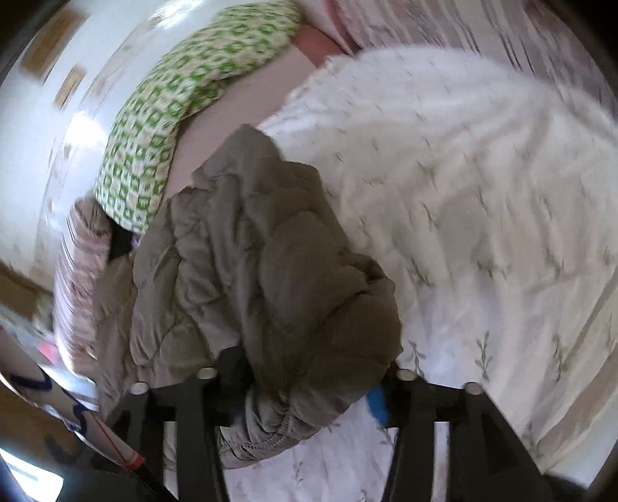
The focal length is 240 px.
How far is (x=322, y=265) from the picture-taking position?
0.10 m

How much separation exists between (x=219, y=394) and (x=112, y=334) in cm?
19.0

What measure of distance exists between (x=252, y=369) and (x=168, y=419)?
4.3 centimetres

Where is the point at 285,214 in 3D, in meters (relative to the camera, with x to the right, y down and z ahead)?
(-0.011, -0.029, 0.132)

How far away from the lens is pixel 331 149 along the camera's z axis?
10.51 inches

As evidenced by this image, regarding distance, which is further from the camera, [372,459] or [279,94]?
[279,94]

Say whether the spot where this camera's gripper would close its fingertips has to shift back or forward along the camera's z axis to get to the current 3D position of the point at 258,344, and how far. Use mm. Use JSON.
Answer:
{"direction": "back", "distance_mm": 32}

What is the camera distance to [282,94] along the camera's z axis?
46.4 cm

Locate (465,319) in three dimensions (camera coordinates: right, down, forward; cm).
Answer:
(9.4, 3.1, 11.4)

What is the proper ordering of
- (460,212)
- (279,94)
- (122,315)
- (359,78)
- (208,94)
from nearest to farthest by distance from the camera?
(460,212), (122,315), (359,78), (208,94), (279,94)

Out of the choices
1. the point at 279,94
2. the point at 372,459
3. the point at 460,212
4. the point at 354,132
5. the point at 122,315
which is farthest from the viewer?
the point at 279,94

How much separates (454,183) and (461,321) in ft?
0.36

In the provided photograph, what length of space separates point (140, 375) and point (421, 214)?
266 millimetres

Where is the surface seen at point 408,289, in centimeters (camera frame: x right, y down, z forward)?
(6.7, 1.5, 14.6)

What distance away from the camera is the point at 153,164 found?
0.45 m

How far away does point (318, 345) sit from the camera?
86mm

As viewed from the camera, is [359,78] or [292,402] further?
[359,78]

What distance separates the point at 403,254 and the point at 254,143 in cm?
15.8

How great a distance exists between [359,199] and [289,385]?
17.7 centimetres

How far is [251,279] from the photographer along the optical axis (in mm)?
121

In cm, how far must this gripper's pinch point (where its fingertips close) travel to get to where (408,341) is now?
6.3

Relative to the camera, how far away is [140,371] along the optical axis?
15.4cm

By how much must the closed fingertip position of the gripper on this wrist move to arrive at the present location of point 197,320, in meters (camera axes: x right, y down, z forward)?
(-0.077, 0.001, 0.022)

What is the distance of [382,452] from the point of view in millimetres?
111

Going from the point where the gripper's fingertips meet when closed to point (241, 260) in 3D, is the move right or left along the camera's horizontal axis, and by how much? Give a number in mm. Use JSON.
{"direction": "left", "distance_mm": 38}

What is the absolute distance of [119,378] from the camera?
0.508ft

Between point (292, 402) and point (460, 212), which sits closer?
point (292, 402)
